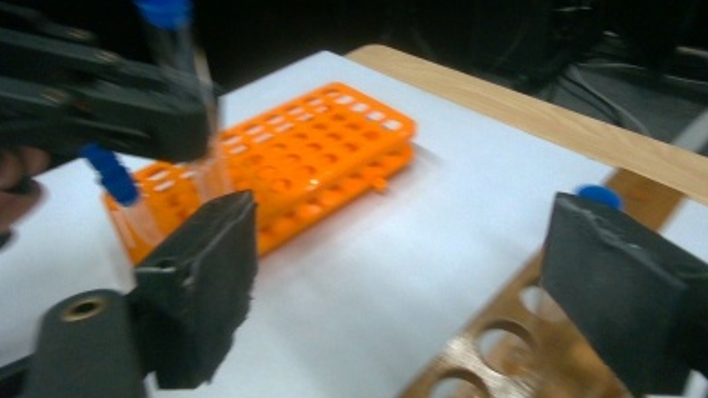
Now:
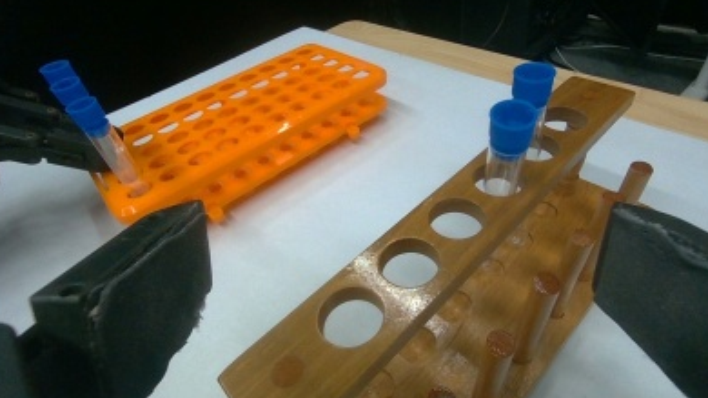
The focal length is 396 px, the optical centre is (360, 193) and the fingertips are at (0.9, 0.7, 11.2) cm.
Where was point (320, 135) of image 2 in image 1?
[346, 186]
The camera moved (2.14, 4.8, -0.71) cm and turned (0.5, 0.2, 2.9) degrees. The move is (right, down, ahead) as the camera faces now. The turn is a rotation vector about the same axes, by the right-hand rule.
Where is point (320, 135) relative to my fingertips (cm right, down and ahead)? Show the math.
Match in image 1: (346, 186)
Lens distortion: small
Without the rotation = (346, 186) rotated by (-0.5, -0.2, -2.9) degrees = (344, 190)
Parallax in y = 190 - 135 = 55 px
Pixels from centre = 190 - 193 = -3 px
Depth = (focal length × move down - pixels from centre × move ahead) / parallax = (396 × 4.8 - (-3) × (-0.71)) / 55 = (1900.8 - 2.13) / 55 = 1898.67 / 55 = 34.5 cm
Right of the camera = (x - centre x) × depth / focal length = (320 - 360) × 34.5 / 396 = -3.5 cm
Down from the camera = (y - centre y) × depth / focal length = (135 - 193) × 34.5 / 396 = -5.1 cm
Offset = (right, down, depth) - fingertips = (-3.5, -5.1, 34.5) - (0.9, 0.7, 11.2) = (-4.4, -5.8, 23.3) cm
Between the fingers? no
